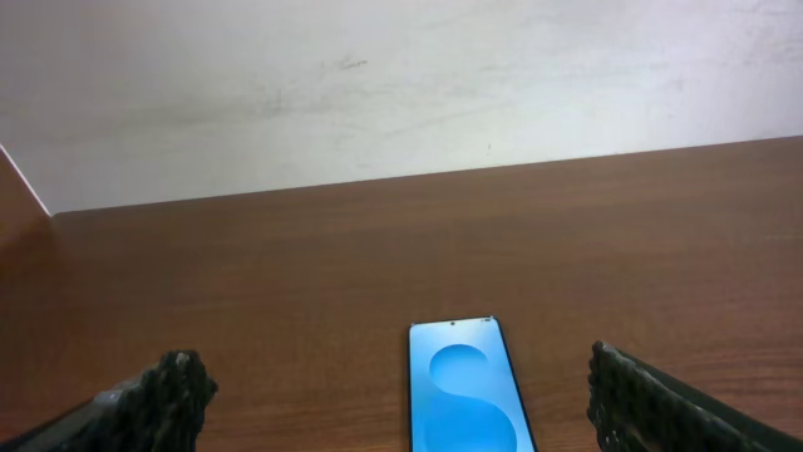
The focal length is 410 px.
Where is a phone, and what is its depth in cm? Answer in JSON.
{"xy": [467, 408], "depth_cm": 26.4}
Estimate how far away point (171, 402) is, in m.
0.082
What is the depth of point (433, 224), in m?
0.491
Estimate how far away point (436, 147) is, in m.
0.603
